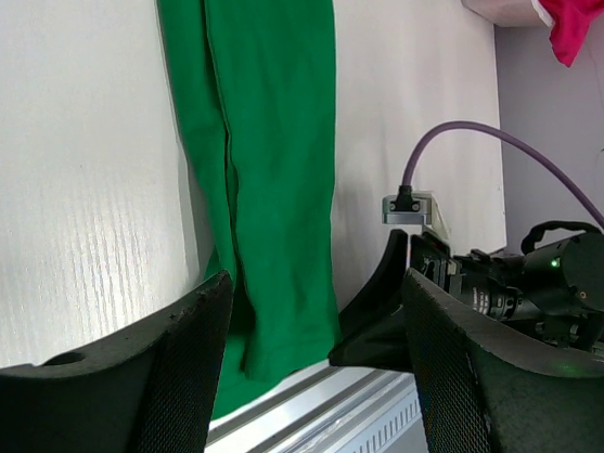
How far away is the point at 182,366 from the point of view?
0.321 feet

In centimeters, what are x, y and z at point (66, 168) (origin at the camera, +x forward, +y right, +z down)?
(22.7, -12.4, -3.1)

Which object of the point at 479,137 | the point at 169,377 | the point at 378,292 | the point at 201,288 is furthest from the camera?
the point at 479,137

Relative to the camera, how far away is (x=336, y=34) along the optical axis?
0.407 metres

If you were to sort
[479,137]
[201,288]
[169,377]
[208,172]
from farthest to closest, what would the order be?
[479,137]
[208,172]
[201,288]
[169,377]

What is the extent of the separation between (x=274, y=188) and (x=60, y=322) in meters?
0.161

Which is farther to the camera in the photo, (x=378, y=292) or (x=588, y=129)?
(x=588, y=129)

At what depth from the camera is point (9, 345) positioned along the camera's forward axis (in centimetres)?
20.7

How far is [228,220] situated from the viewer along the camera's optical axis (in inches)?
10.99

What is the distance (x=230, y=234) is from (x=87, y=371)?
0.217 metres

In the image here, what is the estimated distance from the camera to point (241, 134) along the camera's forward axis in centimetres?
29.0

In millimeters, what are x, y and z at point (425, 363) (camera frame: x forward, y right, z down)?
(116, 34, 38)

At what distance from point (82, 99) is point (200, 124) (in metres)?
0.068

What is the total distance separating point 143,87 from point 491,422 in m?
0.257

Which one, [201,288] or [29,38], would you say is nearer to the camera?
[201,288]

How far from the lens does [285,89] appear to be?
32.4cm

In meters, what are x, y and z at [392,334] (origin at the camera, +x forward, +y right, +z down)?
(0.344, 0.074, 0.088)

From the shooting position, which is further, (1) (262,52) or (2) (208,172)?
(1) (262,52)

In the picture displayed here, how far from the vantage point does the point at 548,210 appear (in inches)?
31.17

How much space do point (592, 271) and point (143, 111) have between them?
324mm

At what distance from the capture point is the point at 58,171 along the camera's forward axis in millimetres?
224

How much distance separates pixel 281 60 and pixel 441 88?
34.6cm

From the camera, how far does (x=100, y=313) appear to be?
23.9cm
